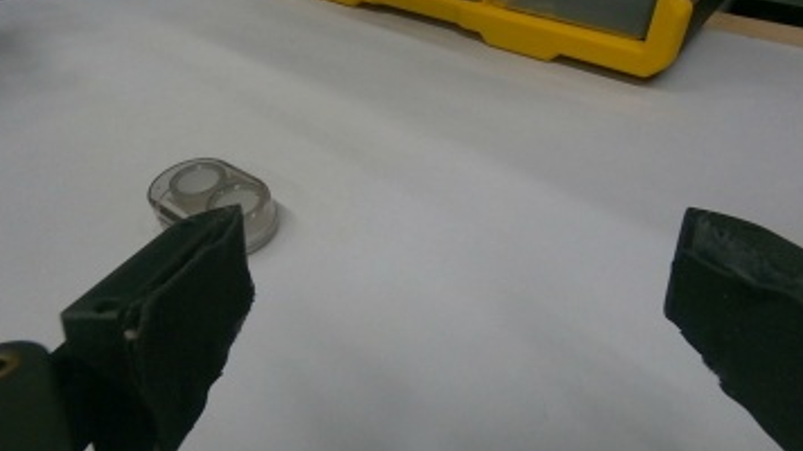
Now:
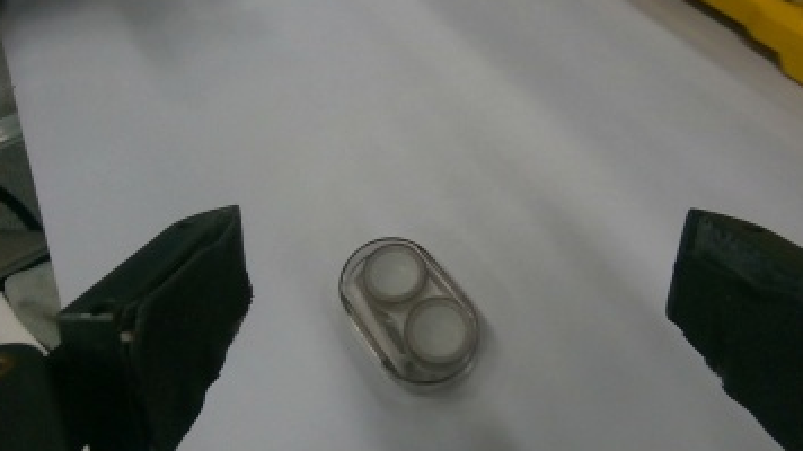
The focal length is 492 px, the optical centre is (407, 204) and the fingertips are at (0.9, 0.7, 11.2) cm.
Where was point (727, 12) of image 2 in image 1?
[442, 17]
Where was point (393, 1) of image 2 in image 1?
[194, 48]
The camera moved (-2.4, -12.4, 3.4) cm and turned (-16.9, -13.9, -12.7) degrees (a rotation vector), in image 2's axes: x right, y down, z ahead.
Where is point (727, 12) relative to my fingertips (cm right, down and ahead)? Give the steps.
Same point in image 1: (442, 17)
Lens distortion: small
Corrected for the turn = (442, 17) rotated by (16.9, 13.9, 12.7) degrees = (656, -165)
Parallax in y = -165 - 12 = -177 px
Pixels from centre = -165 - 204 = -369 px
Depth = (focal length × move down - pixels from centre × move ahead) / parallax = (492 × (-12.4) - (-369) × 3.4) / (-177) = (-6100.8 - (-1254.6)) / (-177) = -4846.2 / (-177) = 27.4 cm
Right of the camera ≈ 18.0 cm
Down from the camera ≈ -10.8 cm
From the fingertips = (right, down, depth) - fingertips = (18.0, -10.8, 27.4) - (0.9, 0.7, 11.2) = (17.1, -11.5, 16.2) cm
Between the fingers? no
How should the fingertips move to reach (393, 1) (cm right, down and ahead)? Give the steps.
Same point in image 1: (194, 48)
Lens distortion: small
Corrected for the turn = (194, 48) rotated by (16.9, 13.9, 12.7) degrees = (361, -152)
Parallax in y = -152 - 1 = -153 px
Pixels from centre = -152 - 204 = -356 px
Depth = (focal length × move down - pixels from centre × move ahead) / parallax = (492 × (-12.4) - (-356) × 3.4) / (-153) = (-6100.8 - (-1210.4)) / (-153) = -4890.4 / (-153) = 32.0 cm
Right of the camera = (x - centre x) × depth / focal length = (393 - 407) × 32.0 / 492 = -0.9 cm
Down from the camera = (y - centre y) × depth / focal length = (1 - 204) × 32.0 / 492 = -13.2 cm
From the fingertips = (right, down, depth) - fingertips = (-0.9, -13.2, 32.0) - (0.9, 0.7, 11.2) = (-1.8, -13.9, 20.8) cm
Between the fingers? no
